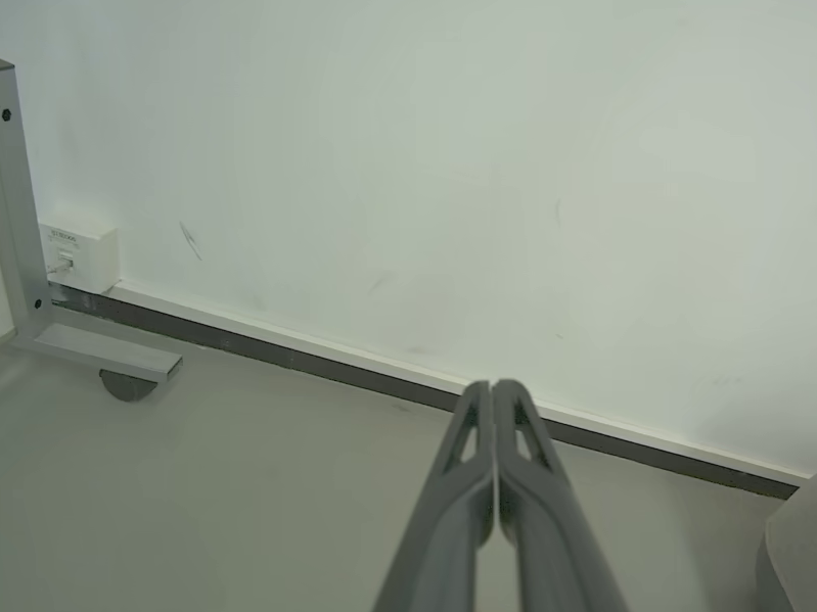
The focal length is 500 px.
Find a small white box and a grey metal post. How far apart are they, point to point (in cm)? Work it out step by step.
Small white box: pixel (79, 243), depth ≈ 64.1 cm
Grey metal post: pixel (52, 337), depth ≈ 60.1 cm
Gap across the image ≈ 12.7 cm
Depth gap = 64.1 - 60.1 = 4.0 cm
Straight-line distance = sqrt(gap across the image^2 + depth gap^2) = sqrt(12.7^2 + 4.0^2) = 13.3 cm
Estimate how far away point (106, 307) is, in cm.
72.2
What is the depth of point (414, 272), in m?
0.700
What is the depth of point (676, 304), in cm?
71.7
